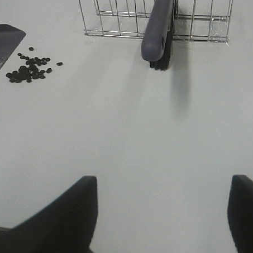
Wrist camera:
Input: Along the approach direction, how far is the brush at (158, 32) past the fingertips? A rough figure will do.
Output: Moving straight along its axis, the tool tip reaches the level of the brush at (158, 32) after 27 cm.
